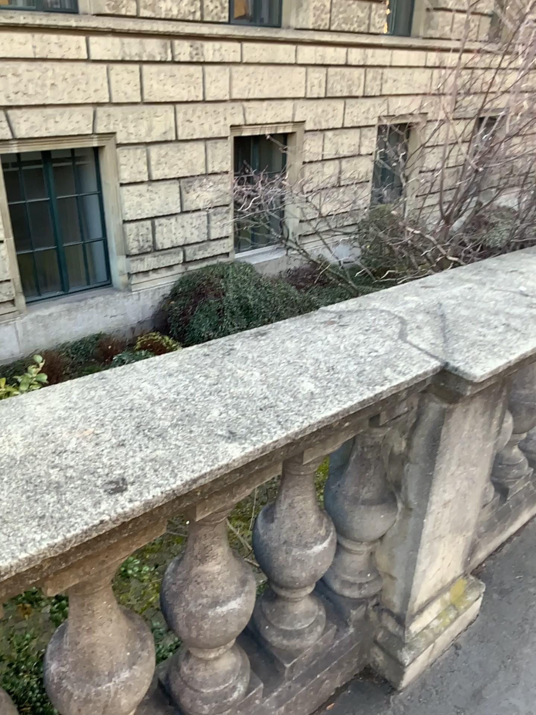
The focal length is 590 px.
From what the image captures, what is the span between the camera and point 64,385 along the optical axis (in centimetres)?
99

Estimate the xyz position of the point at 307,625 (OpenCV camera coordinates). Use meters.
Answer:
(0.10, 0.70, 1.50)

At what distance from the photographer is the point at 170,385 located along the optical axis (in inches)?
37.9

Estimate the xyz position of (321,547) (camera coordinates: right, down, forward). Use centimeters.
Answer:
(12, 45, 135)

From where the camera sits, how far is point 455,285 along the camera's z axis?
5.22 ft

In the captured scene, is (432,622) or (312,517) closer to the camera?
(312,517)

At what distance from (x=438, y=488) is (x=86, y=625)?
872 mm

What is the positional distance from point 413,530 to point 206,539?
2.05ft

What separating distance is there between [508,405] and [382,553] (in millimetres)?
527

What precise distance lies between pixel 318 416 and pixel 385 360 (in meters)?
0.25

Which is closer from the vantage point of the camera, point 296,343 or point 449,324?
point 296,343

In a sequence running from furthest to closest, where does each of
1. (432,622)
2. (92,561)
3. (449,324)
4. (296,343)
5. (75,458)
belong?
(432,622) > (449,324) > (296,343) > (92,561) > (75,458)

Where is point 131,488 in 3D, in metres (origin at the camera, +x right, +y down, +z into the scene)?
(-0.17, 0.18, 0.75)

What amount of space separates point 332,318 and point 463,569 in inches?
45.8

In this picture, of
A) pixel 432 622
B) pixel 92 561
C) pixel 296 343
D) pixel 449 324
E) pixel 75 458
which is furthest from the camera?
pixel 432 622

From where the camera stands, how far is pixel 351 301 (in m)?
1.41

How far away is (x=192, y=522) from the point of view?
1147 mm

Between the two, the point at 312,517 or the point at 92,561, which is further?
the point at 312,517

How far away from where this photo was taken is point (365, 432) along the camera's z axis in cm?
144

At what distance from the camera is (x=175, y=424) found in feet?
2.85

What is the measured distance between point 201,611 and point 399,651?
77cm

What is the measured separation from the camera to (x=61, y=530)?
0.68 metres

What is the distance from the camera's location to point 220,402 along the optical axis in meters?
0.94
